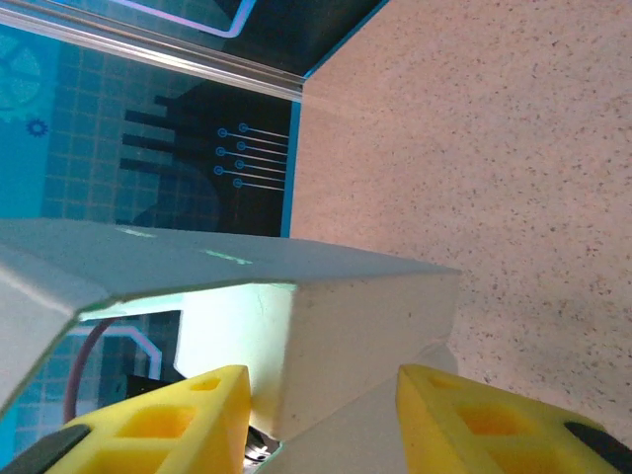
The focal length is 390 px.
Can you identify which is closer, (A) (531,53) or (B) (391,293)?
(B) (391,293)

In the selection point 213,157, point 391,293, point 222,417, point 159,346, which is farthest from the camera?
point 213,157

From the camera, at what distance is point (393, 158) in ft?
1.470

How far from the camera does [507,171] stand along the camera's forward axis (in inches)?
12.05

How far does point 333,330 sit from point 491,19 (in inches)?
13.73

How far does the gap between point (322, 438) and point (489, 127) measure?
302 mm

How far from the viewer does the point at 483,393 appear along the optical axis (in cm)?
7.3

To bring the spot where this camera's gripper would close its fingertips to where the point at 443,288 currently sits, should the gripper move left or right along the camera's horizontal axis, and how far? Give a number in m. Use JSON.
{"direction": "right", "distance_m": 0.061}

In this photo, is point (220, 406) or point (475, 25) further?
point (475, 25)

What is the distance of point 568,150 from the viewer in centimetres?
26.3

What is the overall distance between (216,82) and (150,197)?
0.256 m

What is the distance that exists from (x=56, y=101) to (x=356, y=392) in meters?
0.731

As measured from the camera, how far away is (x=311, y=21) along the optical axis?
0.597 m

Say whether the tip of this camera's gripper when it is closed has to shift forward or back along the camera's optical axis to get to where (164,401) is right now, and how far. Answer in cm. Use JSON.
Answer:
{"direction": "back", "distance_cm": 2.1}

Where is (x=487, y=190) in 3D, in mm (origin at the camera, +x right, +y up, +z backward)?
(142, 43, -322)

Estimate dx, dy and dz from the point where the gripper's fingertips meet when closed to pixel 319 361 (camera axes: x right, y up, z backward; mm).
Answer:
(-1, 2, -12)

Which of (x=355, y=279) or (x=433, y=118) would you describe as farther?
(x=433, y=118)

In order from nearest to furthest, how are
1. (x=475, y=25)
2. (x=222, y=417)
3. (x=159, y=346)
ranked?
1. (x=222, y=417)
2. (x=475, y=25)
3. (x=159, y=346)

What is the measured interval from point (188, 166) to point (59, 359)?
0.393m

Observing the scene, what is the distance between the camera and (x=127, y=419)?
0.067m

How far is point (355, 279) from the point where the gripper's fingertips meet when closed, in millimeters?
34

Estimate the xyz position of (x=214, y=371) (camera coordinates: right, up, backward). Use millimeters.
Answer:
(-23, -29, -86)

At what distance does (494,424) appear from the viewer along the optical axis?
72mm

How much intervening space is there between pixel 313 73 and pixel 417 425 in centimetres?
71.6

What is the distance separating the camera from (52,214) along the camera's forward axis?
632mm

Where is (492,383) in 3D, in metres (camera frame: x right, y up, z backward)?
(0.136, -0.111, -0.299)

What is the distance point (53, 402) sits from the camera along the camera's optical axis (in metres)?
0.627
